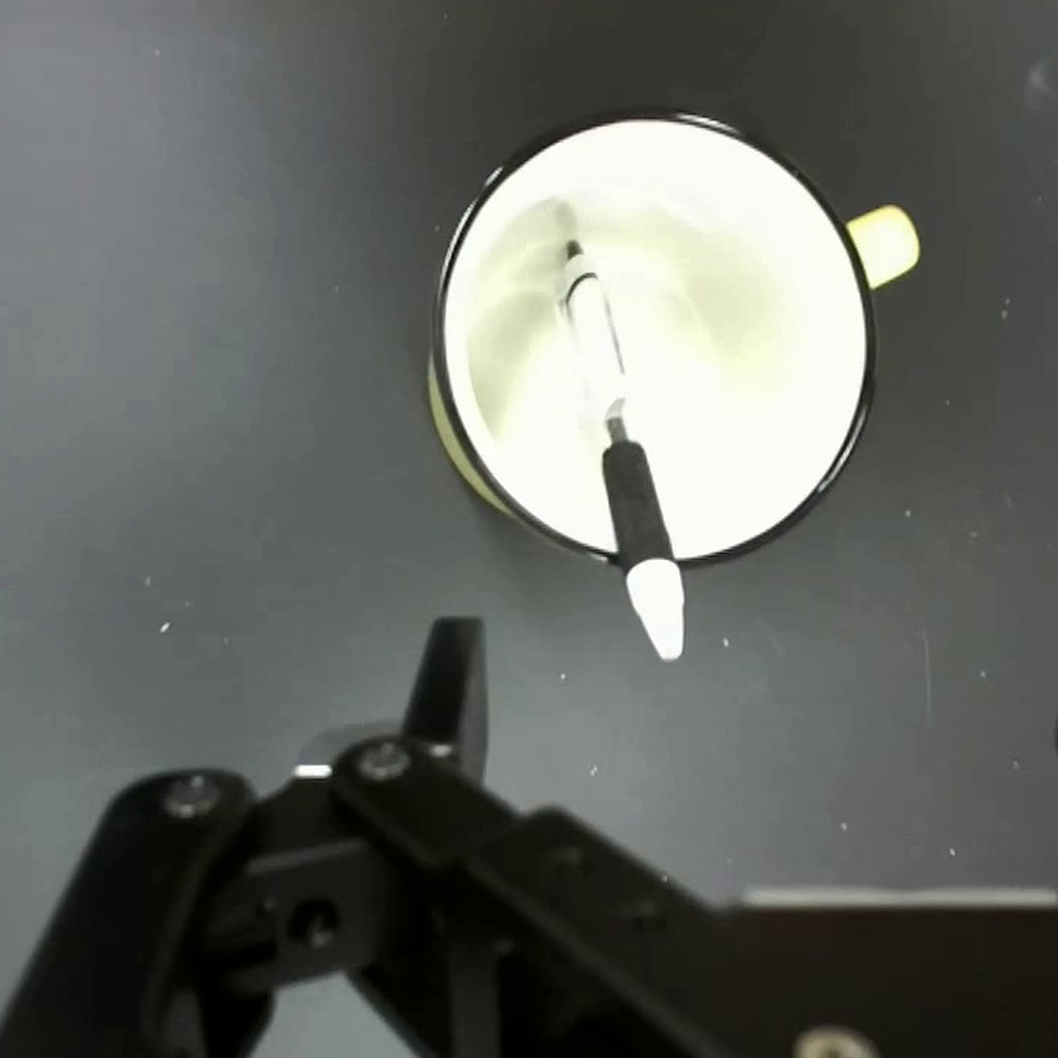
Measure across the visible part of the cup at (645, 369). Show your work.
Actual size ≈ 9.4 cm
Endpoints: (587, 553), (723, 124)
Size in pixels = √((723 − 587)² + (553 − 124)²) = 450 px
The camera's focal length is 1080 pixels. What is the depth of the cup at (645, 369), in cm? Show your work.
Distance = focal length × actual size ÷ size in pixels = 1080 × 9.4 ÷ 450 = 22.6 cm
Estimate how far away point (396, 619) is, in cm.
30.1
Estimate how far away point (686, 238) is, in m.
0.23
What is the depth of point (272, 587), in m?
0.29
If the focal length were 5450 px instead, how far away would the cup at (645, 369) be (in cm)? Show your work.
Distance = focal length × actual size ÷ size in pixels = 5450 × 9.4 ÷ 450 = 113.8 cm
